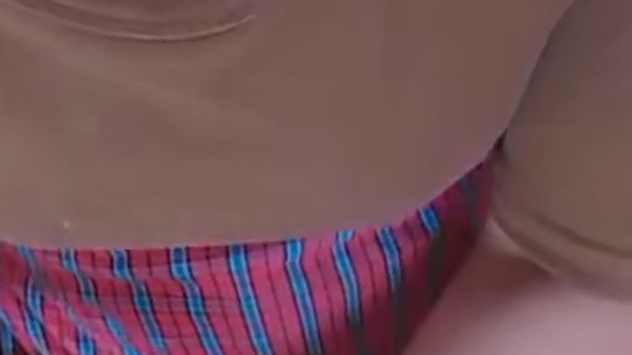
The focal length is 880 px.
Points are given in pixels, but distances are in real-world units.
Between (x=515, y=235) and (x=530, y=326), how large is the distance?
3.6 centimetres

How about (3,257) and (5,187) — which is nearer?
(5,187)

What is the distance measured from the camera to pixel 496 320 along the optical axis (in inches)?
13.51

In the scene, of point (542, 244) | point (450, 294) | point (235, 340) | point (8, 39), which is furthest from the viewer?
point (235, 340)

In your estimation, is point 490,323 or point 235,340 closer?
point 490,323

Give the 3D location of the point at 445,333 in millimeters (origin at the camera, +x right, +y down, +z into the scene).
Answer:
(53, 64, 359)

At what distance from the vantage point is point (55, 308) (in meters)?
0.442

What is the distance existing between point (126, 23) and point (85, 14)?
1.1 cm

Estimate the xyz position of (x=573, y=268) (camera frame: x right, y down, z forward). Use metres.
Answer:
(0.095, 0.034, 0.330)

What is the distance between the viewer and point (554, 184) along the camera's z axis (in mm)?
321

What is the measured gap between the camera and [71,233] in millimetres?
293

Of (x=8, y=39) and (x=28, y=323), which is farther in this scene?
(x=28, y=323)

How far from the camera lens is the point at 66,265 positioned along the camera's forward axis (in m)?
0.394

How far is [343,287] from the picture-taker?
41.1 centimetres

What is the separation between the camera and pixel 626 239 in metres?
0.316

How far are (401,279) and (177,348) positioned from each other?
11.3 cm

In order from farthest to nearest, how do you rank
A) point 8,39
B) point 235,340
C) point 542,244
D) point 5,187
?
point 235,340, point 542,244, point 5,187, point 8,39

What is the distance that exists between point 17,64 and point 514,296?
20.3 centimetres

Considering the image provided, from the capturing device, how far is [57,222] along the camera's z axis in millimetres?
289

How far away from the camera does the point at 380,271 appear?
41.5cm

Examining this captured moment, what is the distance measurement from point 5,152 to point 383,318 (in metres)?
0.223

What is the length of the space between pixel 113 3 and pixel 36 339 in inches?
10.55

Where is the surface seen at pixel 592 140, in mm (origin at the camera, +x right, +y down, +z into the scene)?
(92, -12, 300)
